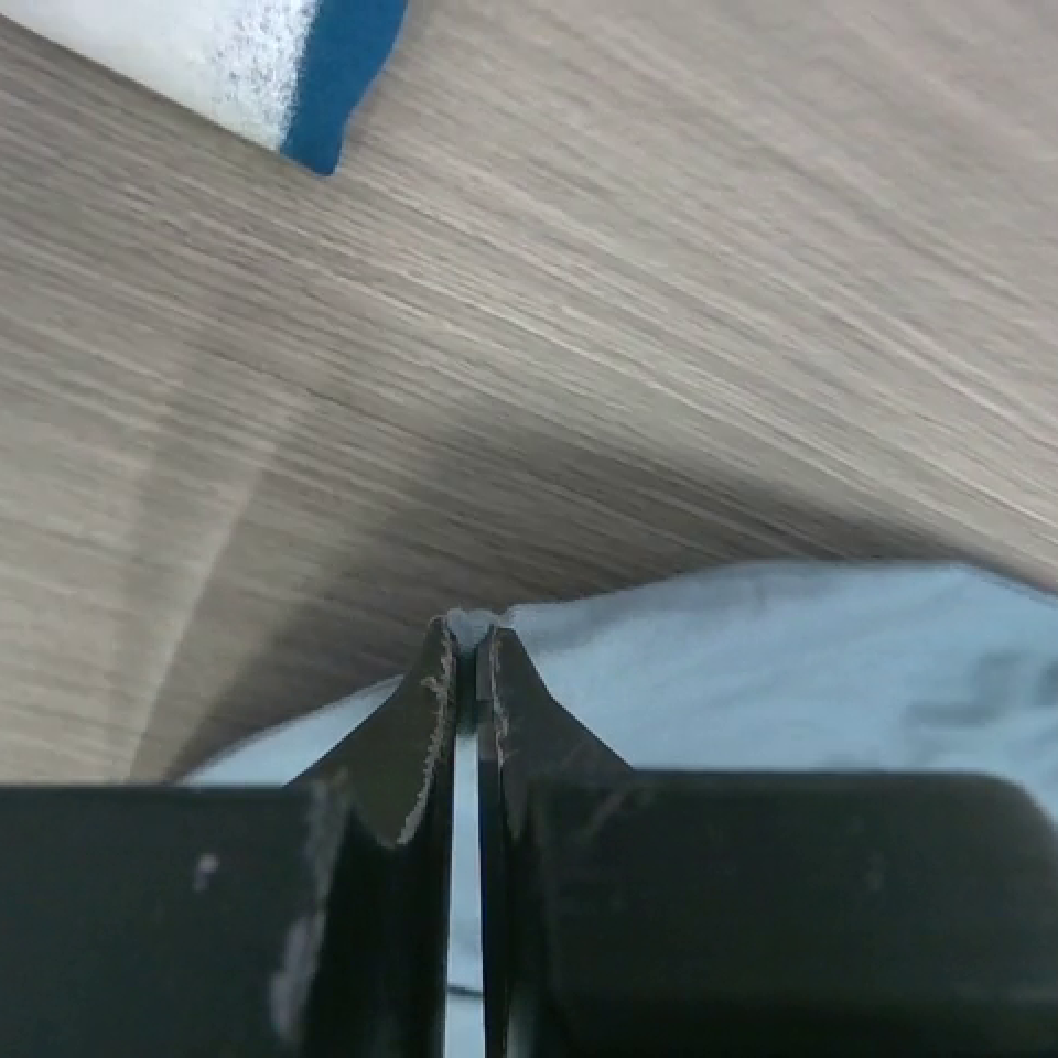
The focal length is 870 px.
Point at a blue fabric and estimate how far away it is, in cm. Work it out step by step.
Position in the image: (351, 38)
Edges: (301, 64), (367, 89)
Apparent span = sqrt((367 - 301)^2 + (89 - 64)^2) = 71 px
Physical span: about 1.4 cm
Distance from the camera = focal length * physical span / apparent span = 870 * 1.4 / 71 = 17.2 cm
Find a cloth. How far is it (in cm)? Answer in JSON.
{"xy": [904, 666], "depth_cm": 29.4}
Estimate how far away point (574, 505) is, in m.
0.246
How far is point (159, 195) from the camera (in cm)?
19.5
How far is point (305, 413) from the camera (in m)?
0.220
